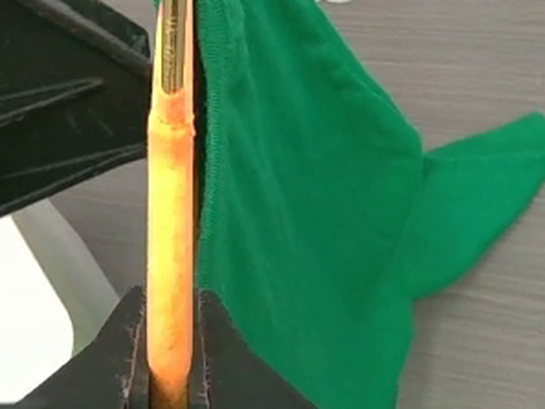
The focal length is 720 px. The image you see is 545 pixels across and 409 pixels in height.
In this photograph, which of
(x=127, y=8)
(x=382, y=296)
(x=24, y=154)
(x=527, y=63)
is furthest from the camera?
(x=127, y=8)

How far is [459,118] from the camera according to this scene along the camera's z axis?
652 mm

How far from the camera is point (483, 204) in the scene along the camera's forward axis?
1.928ft

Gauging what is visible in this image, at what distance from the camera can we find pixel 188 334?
0.337 ft

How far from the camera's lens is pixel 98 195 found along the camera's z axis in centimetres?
67.0

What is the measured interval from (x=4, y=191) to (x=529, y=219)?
1.633ft

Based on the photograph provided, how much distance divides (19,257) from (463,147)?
41.4cm

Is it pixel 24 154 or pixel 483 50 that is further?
pixel 483 50

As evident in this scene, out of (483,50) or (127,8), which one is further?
(127,8)

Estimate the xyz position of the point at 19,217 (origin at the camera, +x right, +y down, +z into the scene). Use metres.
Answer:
(-0.130, 0.007, 0.355)

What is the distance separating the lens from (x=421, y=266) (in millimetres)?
558

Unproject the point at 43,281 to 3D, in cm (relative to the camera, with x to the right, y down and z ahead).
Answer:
(-10.3, 3.5, 31.4)

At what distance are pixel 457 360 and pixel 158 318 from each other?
0.486m

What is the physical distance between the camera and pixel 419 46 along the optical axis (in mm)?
697

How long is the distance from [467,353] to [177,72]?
0.487m

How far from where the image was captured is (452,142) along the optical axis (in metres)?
0.641

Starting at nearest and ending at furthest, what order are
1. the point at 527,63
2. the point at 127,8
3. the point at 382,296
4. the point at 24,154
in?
the point at 24,154
the point at 382,296
the point at 527,63
the point at 127,8

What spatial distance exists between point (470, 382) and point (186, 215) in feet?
1.585

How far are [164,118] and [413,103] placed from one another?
22.96 inches

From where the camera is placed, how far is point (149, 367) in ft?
0.313

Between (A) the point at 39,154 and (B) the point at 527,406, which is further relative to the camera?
(B) the point at 527,406

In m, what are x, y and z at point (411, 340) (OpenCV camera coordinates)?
(0.105, 0.104, 0.562)

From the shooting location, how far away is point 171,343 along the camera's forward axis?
100 mm
